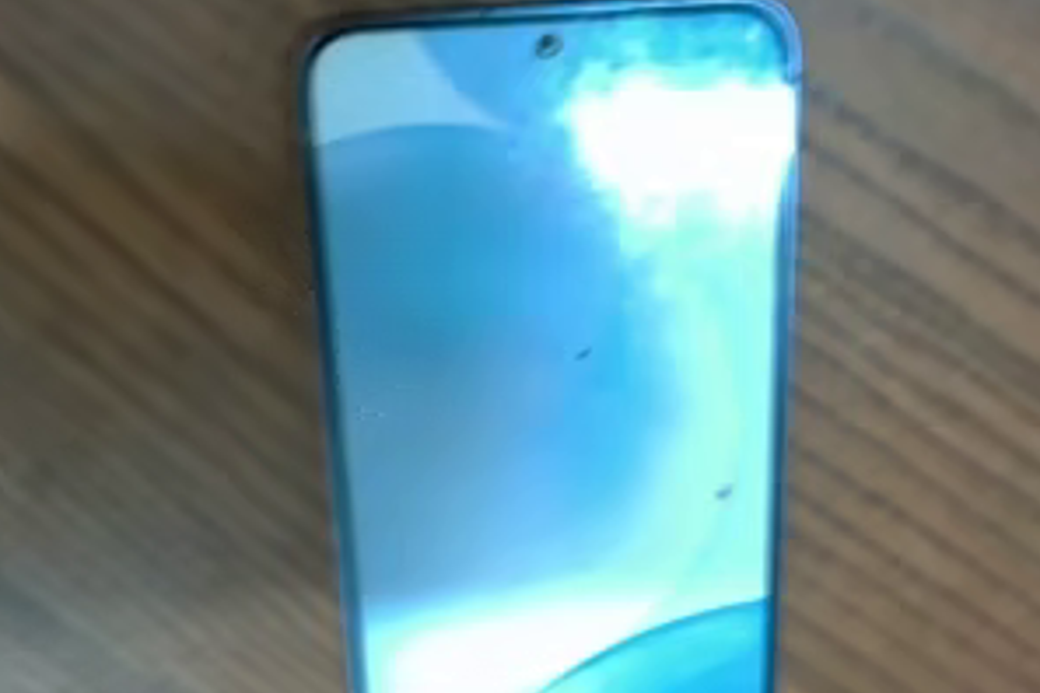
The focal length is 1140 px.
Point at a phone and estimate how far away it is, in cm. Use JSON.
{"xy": [548, 145], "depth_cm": 17.4}
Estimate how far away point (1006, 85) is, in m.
0.187
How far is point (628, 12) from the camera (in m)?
0.170
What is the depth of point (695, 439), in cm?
19.0
